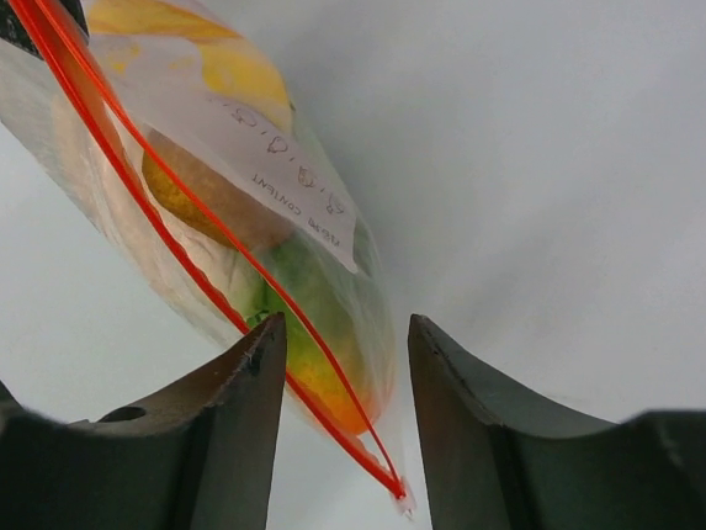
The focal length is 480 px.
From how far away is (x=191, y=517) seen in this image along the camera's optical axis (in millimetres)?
64

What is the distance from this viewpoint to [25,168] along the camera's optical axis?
0.393 m

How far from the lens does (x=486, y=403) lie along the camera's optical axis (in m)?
0.081

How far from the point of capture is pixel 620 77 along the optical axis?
395mm

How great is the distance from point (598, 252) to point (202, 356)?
0.322 metres

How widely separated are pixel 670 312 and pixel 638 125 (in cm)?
15.3

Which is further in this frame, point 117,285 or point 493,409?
point 117,285

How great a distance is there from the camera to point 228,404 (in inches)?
3.22

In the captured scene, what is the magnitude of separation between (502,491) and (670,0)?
0.494 meters

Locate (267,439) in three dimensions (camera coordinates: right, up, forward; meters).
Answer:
(-0.021, -0.042, 0.116)

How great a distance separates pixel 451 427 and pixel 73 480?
63 millimetres

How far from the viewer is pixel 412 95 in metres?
0.393

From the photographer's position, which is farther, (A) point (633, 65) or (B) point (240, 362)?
(A) point (633, 65)

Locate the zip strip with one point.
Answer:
(175, 245)

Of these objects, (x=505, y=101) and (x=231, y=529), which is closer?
(x=231, y=529)

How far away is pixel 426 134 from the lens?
1.278 ft

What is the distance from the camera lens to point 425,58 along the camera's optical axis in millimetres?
397

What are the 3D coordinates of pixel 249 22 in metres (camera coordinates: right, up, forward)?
(-0.088, 0.206, 0.403)
